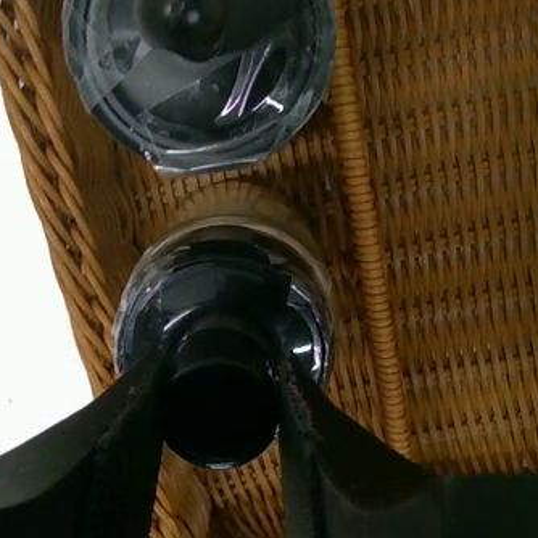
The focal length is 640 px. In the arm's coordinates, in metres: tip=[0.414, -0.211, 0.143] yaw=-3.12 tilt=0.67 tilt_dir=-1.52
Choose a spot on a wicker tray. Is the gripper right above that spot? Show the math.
Wicker tray: at (522, 173)
Going straight down, the gripper lands at: (219, 358)
Offset right in the picture ~ 0.113 m
Offset up in the picture ~ 0.041 m
Picture right, in the arm's axes = (cos(yaw), sin(yaw)) = (cos(-3.12), sin(-3.12)) = (-1.000, -0.022)
Picture up, in the arm's axes = (-sin(yaw), cos(yaw)) = (0.022, -1.000)
Move = offset right * picture right + offset up * picture up = 0.113 * (-1.000, -0.022) + 0.041 * (0.022, -1.000) = (-0.112, -0.043) m
New position = tip + move = (0.414, -0.211) + (-0.112, -0.043) = (0.302, -0.254) m
Length of the move = sqrt((-0.112)**2 + (-0.043)**2) = 0.120 m
Lined up (within 0.02 m)? 0.120 >= 0.02, so no
